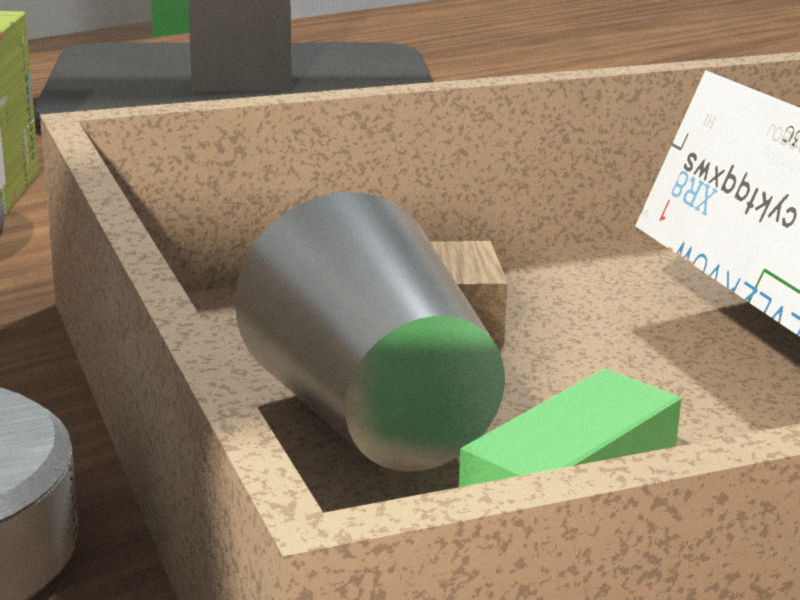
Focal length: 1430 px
For this image, is the cup at (370, 330) less than 20 cm away from the camera?
Answer: no
What distance is the spot at (319, 151) from the camera at? Report lengths in centimetres. Number only.
Answer: 55.2
Is the distance from the camera to the spot at (683, 565) smaller than the distance from the camera to the spot at (125, 327)?
Answer: yes
distance from camera to the spot at (285, 105)? Report lengths in centimetres. Number only.
Answer: 54.0
